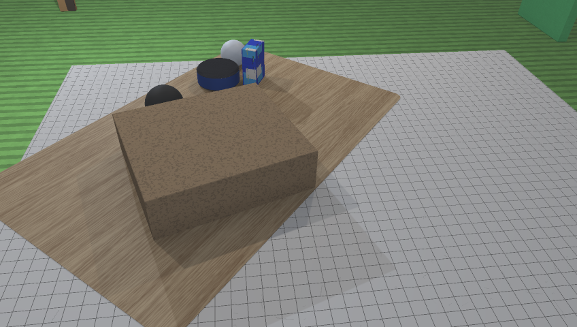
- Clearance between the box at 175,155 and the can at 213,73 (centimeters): 10.7 cm
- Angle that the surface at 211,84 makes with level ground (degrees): 90 degrees
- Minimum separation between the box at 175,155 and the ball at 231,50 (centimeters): 18.3 cm
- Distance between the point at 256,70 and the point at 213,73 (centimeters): 8.2 cm
